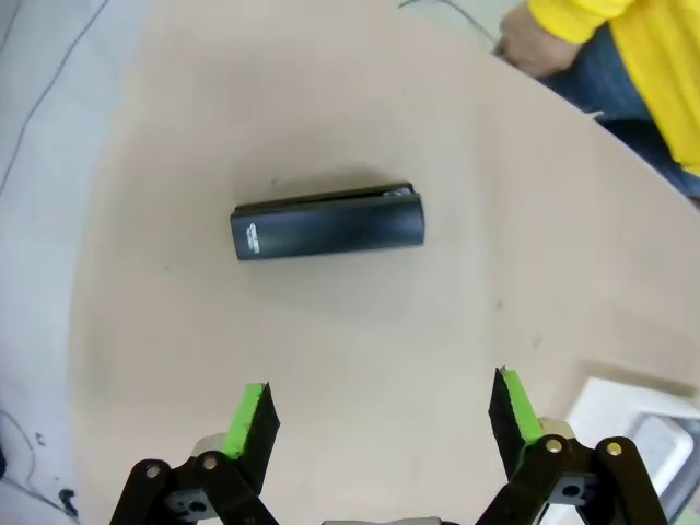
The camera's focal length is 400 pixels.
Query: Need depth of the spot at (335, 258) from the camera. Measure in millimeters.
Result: 274 mm
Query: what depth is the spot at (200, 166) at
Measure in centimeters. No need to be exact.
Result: 25 cm
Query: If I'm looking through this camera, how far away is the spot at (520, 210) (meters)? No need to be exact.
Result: 0.28 m
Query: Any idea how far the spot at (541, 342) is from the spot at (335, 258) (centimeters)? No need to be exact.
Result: 20 cm
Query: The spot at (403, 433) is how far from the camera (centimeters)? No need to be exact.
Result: 32 cm
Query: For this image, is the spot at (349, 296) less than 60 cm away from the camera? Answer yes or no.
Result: yes
